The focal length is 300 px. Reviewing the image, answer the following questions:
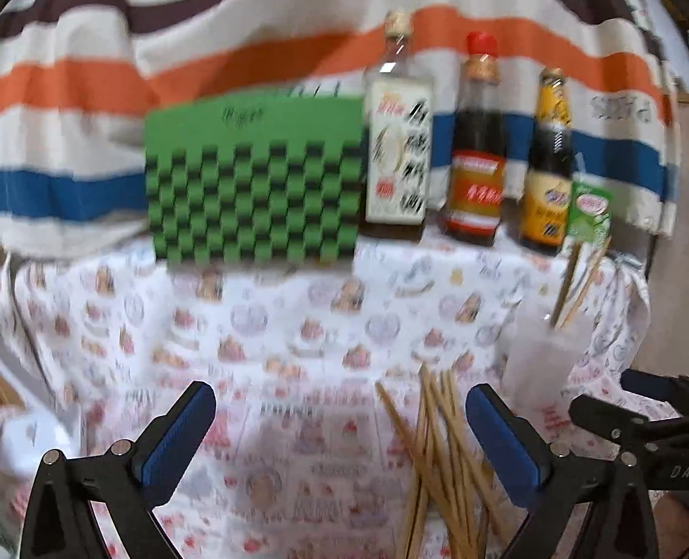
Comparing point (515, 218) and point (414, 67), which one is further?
point (515, 218)

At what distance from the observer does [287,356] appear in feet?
0.951

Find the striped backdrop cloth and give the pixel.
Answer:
[75, 74]

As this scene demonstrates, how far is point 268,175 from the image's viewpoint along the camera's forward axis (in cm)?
20.1

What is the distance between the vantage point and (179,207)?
200mm

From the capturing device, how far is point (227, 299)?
25.7cm

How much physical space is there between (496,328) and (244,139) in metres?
0.317

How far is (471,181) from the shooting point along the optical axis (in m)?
0.275

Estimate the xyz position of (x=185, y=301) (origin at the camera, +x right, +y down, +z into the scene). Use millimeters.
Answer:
(-151, 20, 253)

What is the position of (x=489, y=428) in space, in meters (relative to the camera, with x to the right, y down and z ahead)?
(0.050, 0.050, 0.082)

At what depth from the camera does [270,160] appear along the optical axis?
0.645 ft

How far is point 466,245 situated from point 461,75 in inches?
7.63

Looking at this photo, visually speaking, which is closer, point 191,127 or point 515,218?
point 191,127

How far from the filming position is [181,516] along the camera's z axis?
0.134 metres

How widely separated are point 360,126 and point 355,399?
0.245m

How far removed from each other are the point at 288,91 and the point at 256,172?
0.585ft

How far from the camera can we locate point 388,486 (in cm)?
18.3

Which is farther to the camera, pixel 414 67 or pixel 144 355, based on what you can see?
pixel 144 355
